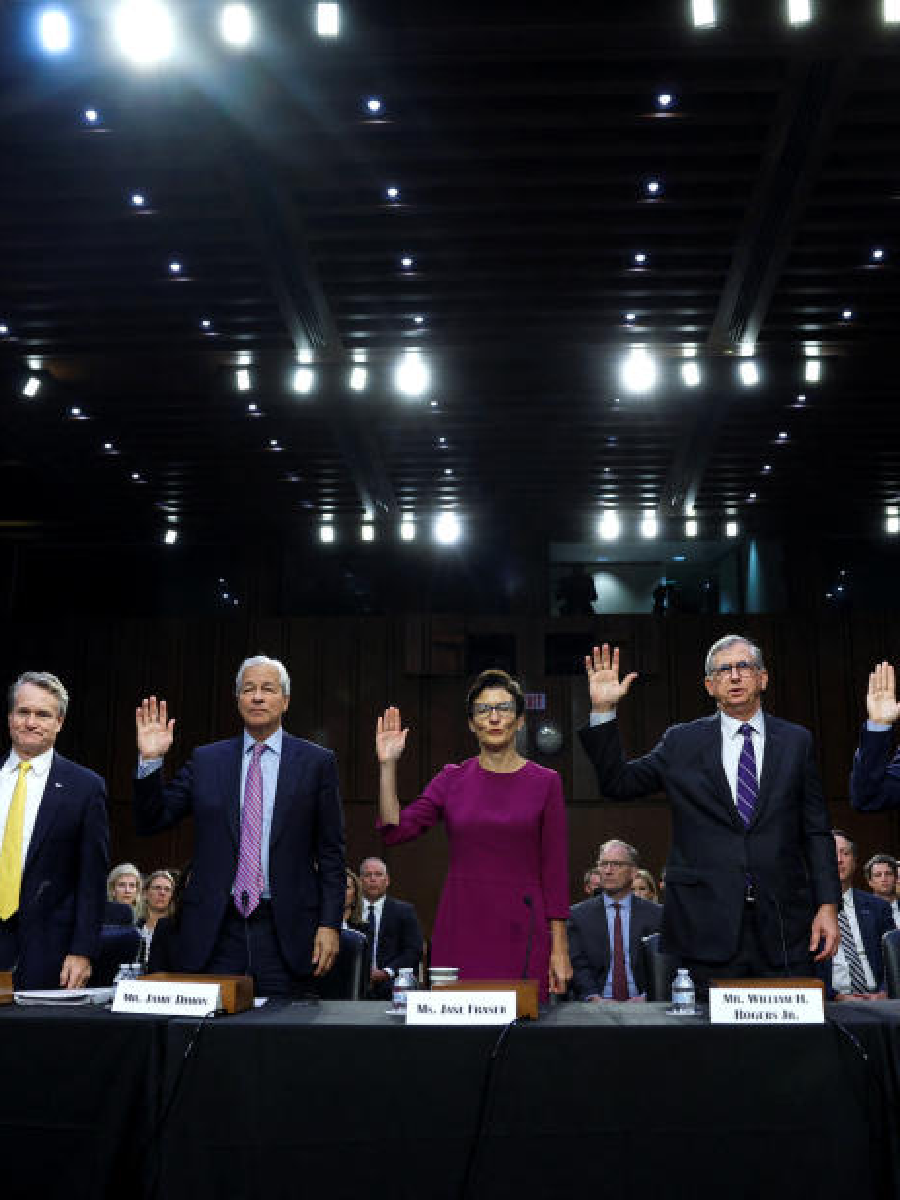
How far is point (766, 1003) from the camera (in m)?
1.982
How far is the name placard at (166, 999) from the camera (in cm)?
208.6
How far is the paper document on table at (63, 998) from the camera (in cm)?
234.6
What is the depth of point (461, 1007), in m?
2.014
